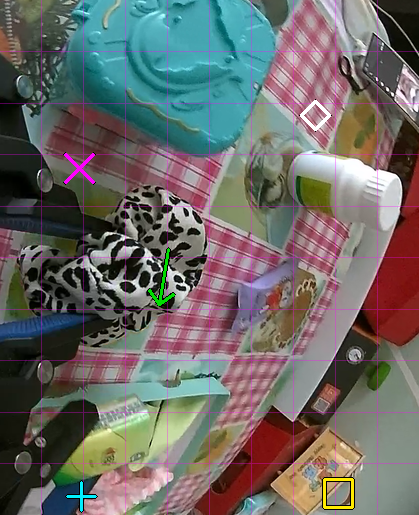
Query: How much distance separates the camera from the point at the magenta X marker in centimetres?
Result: 16.6cm
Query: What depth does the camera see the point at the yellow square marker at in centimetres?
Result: 59.5cm
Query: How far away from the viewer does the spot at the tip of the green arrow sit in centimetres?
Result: 11.6cm
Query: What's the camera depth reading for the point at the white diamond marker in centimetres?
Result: 27.8cm
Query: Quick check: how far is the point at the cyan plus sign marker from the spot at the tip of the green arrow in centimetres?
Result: 12.7cm
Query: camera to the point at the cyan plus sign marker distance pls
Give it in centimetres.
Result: 12.4cm
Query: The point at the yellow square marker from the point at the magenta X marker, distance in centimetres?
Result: 91.5cm
